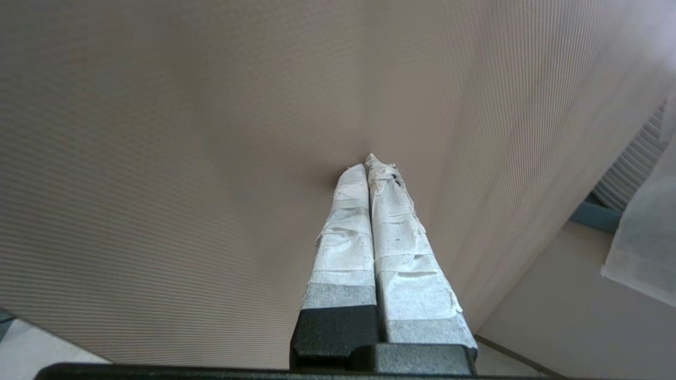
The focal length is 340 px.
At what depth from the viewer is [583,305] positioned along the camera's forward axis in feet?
1.77

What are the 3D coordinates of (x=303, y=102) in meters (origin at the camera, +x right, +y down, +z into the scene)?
(-0.012, -0.031, 0.118)

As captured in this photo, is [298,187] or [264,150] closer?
[264,150]

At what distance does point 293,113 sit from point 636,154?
49.5 centimetres

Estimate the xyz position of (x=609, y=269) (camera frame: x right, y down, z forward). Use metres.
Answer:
(0.368, 0.105, 0.455)

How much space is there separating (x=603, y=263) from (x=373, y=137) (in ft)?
1.63

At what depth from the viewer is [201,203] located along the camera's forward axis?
11.3cm

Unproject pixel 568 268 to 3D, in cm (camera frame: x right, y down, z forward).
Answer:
(34.7, 11.4, 50.5)

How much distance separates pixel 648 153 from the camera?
0.41 m

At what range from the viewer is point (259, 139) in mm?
115

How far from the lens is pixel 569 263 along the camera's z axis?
500 mm

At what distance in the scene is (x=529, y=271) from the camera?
0.56m

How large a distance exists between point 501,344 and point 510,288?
22.8 centimetres

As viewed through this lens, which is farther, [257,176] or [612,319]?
[612,319]

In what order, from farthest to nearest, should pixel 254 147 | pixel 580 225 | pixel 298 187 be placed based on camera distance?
pixel 580 225
pixel 298 187
pixel 254 147

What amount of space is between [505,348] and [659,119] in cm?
57.3

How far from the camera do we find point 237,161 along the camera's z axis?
0.375ft

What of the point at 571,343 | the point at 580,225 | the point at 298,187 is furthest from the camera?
the point at 571,343

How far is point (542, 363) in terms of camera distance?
2.387 ft

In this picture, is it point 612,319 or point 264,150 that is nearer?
point 264,150

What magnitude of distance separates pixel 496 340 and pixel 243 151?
81.9 centimetres

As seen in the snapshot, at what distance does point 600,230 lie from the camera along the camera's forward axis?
491 millimetres

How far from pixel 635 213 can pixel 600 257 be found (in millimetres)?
78
